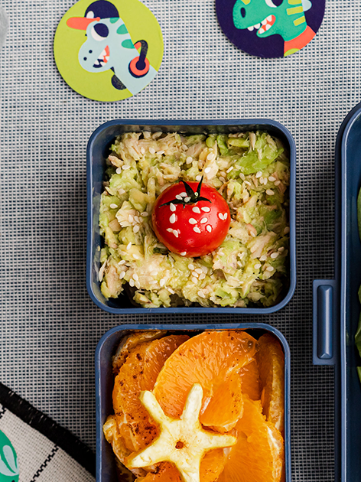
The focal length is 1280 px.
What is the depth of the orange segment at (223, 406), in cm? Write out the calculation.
Edge pixels: (237, 374), (205, 426)
Physical span ≈ 2.2 cm
Span in pixels = √((237 − 205)² + (426 − 374)²) = 61 px
Depth = focal length × physical span ÷ span in pixels = 1280 × 2.2 ÷ 61 = 46.2 cm
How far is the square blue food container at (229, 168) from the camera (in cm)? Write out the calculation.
Edge pixels: (88, 215), (293, 215)
Physical span ≈ 7.6 cm
Span in pixels = 293 − 88 = 205 px
Depth = focal length × physical span ÷ span in pixels = 1280 × 7.6 ÷ 205 = 47.5 cm
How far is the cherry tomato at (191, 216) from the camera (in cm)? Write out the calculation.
Edge pixels: (202, 175), (202, 255)
Physical span ≈ 2.9 cm
Span in pixels = 255 − 175 = 80 px
Depth = focal length × physical span ÷ span in pixels = 1280 × 2.9 ÷ 80 = 46.4 cm
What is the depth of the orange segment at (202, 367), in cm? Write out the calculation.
Edge pixels: (244, 331), (165, 413)
Physical span ≈ 4.1 cm
Span in pixels = √((244 − 165)² + (413 − 331)²) = 114 px
Depth = focal length × physical span ÷ span in pixels = 1280 × 4.1 ÷ 114 = 46.0 cm
